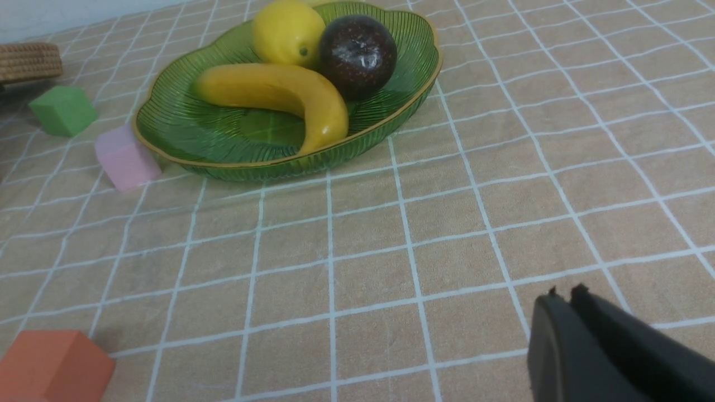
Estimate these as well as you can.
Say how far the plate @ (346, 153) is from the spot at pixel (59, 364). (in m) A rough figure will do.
0.20 m

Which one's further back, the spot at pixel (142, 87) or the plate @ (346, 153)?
the spot at pixel (142, 87)

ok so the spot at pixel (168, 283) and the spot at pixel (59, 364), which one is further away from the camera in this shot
the spot at pixel (168, 283)

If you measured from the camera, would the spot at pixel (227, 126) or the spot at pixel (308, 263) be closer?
the spot at pixel (308, 263)

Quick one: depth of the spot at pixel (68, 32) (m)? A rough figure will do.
0.73 m

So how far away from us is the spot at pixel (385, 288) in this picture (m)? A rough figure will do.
0.28 m

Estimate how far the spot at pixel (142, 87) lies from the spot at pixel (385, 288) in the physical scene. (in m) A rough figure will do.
0.40 m

